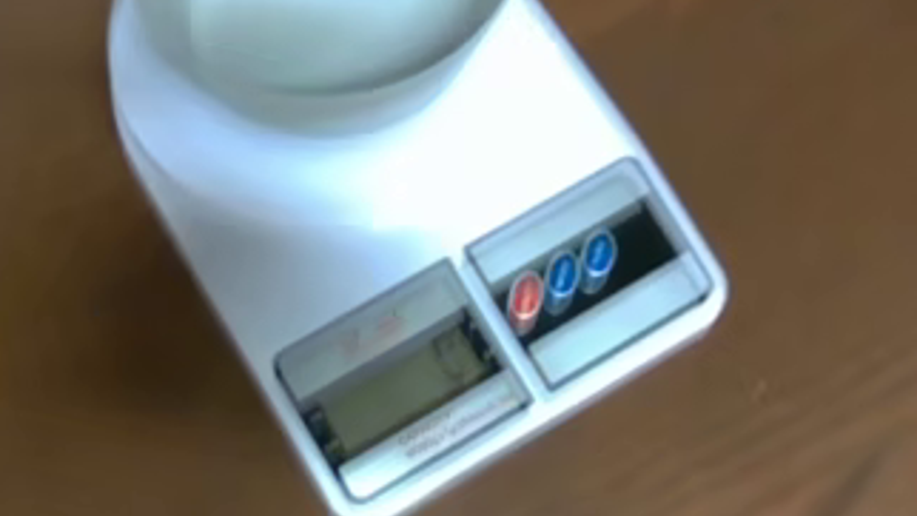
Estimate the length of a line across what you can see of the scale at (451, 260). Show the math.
True size ≈ 15.2 cm
Edge pixels: (203, 289), (579, 63)
Size in pixels = √((579 - 203)² + (289 - 63)²) = 439 px
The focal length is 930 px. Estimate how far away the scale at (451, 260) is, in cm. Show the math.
Distance = focal length × true size / size in pixels = 930 × 15.2 / 439 = 32.2 cm
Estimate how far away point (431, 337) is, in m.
0.303
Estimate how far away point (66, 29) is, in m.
0.354
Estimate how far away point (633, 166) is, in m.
0.315
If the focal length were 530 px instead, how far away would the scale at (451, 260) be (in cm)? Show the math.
Distance = focal length × true size / size in pixels = 530 × 15.2 / 439 = 18.4 cm
